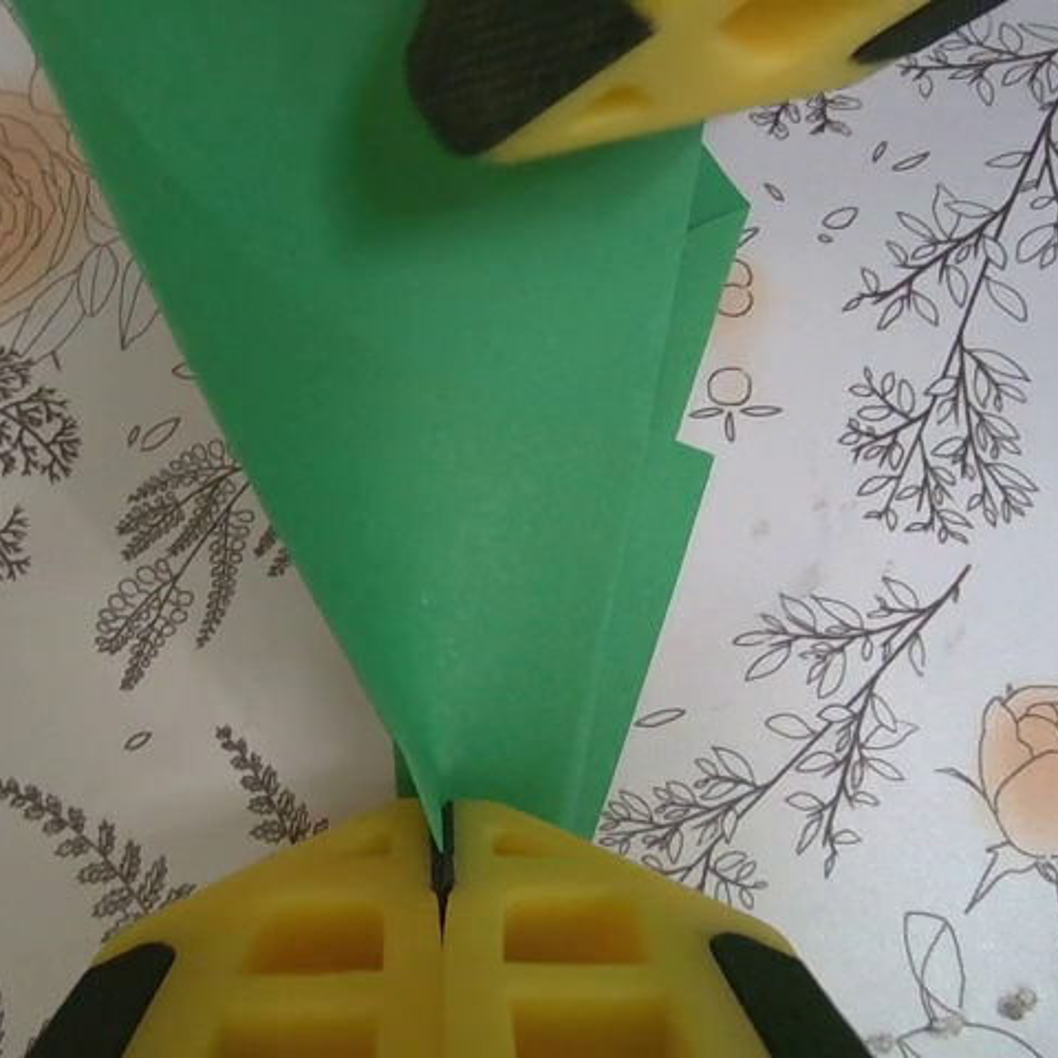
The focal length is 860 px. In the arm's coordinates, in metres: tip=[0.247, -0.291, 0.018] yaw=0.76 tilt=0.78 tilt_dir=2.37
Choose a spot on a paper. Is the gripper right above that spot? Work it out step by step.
Paper: at (439, 395)
Spot straight below the gripper: (444, 843)
Gap right in the picture ~ 0.002 m
Gap up in the picture ~ 0.050 m
Picture right, in the arm's axes = (cos(yaw), sin(yaw)) = (cos(0.76), sin(0.76)) = (0.725, 0.689)
Picture up, in the arm's axes = (-sin(yaw), cos(yaw)) = (-0.689, 0.725)
Move = gap right * picture right + gap up * picture up = 0.002 * (0.725, 0.689) + 0.050 * (-0.689, 0.725) = (-0.033, 0.038) m
New position = tip + move = (0.247, -0.291) + (-0.033, 0.038) = (0.214, -0.253) m
Length of the move = sqrt((-0.033)**2 + 0.038**2) = 0.050 m
Lined up (within 0.02 m)? 0.050 >= 0.02, so no
